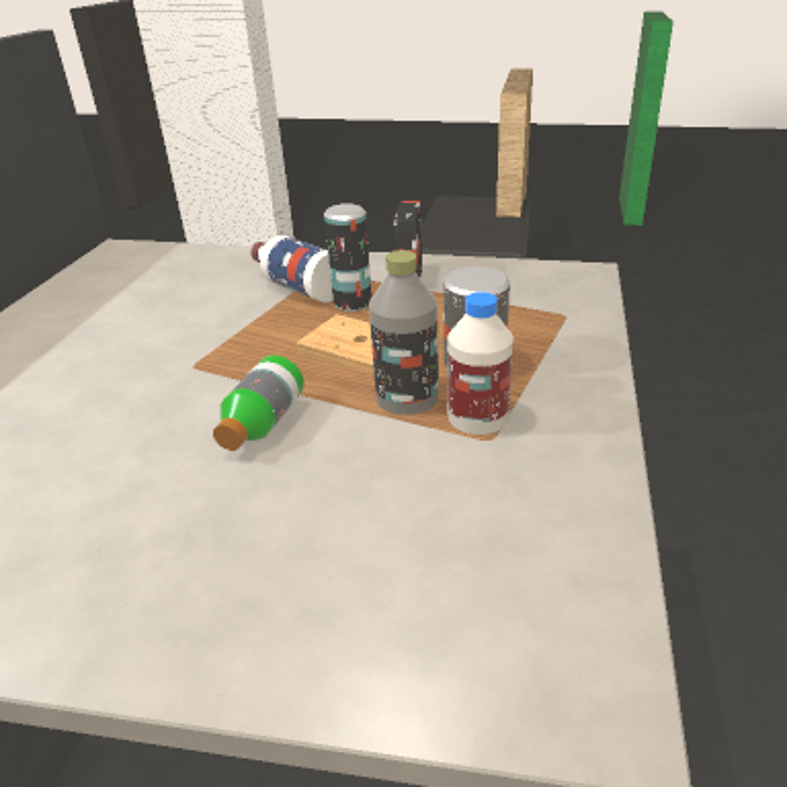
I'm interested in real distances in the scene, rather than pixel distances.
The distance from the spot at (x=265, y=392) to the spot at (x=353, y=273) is 27.5 centimetres.
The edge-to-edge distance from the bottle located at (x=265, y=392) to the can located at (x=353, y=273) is 21.0 centimetres.
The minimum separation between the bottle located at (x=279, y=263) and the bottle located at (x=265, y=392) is 21.0 centimetres.
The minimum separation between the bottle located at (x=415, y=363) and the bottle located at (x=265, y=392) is 7.6 centimetres.
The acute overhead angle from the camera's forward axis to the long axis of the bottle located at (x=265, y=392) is 21 deg.
